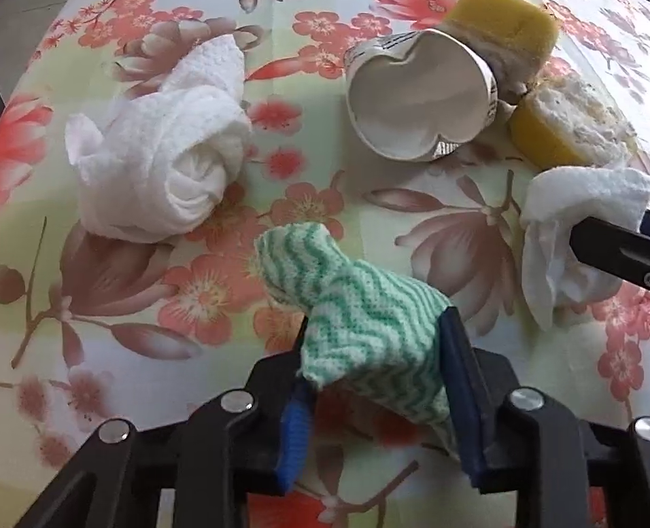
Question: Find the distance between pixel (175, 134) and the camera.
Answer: 115 mm

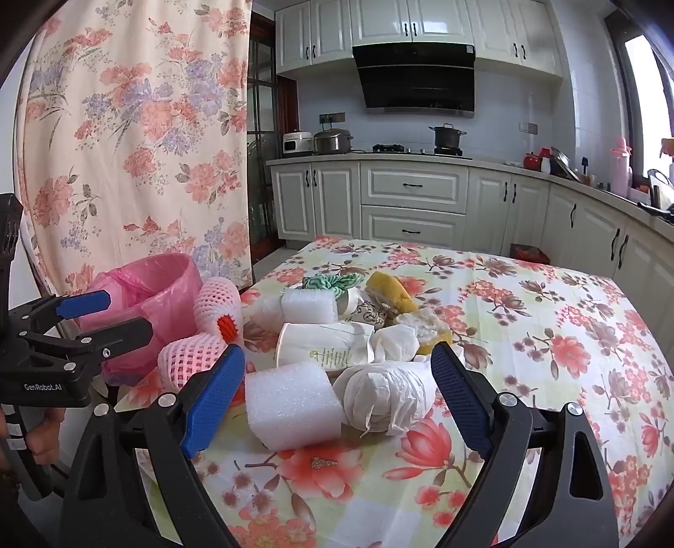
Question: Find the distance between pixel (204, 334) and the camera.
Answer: 260 mm

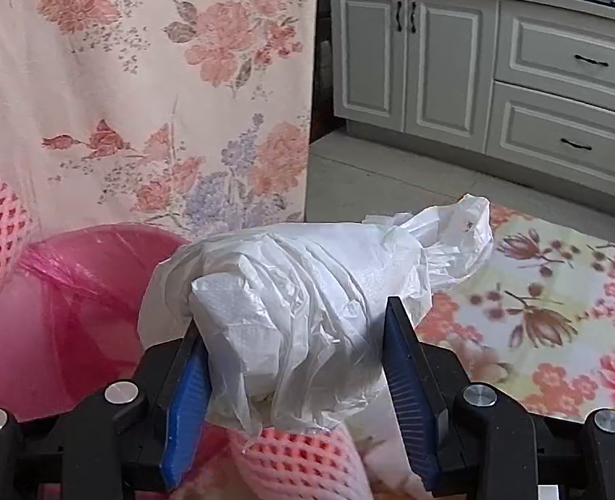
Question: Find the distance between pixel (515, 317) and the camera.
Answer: 374 mm

